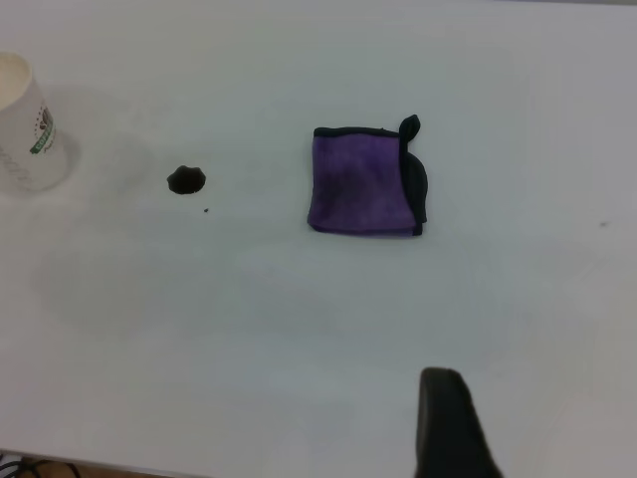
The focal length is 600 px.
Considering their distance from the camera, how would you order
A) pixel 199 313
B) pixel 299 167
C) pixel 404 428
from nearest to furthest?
pixel 404 428
pixel 199 313
pixel 299 167

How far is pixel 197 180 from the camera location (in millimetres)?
609

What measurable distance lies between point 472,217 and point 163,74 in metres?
0.380

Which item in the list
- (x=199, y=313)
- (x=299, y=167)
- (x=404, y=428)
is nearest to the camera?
(x=404, y=428)

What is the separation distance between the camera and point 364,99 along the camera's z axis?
0.645 metres

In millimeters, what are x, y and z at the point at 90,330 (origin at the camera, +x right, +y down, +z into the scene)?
(-195, 75, 534)

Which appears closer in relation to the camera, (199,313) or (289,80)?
(199,313)

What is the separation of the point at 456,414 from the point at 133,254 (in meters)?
0.506

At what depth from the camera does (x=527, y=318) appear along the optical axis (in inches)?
19.92

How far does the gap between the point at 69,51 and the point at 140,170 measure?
0.700ft

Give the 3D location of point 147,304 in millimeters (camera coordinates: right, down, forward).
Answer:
(-147, 54, 542)

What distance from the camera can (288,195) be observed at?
590 millimetres

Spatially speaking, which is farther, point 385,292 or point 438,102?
point 438,102

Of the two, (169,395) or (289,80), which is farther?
(289,80)

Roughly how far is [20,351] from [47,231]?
12.2 centimetres

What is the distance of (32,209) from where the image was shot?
608 mm

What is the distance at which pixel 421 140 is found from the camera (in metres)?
0.611

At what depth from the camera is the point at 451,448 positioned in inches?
3.67

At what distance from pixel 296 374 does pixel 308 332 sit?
0.038 m

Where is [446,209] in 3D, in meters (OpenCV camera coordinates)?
(0.125, -0.032, 0.567)

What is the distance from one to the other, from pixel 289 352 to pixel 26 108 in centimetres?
31.5

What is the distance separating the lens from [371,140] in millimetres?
610

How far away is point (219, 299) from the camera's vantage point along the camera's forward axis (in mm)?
538
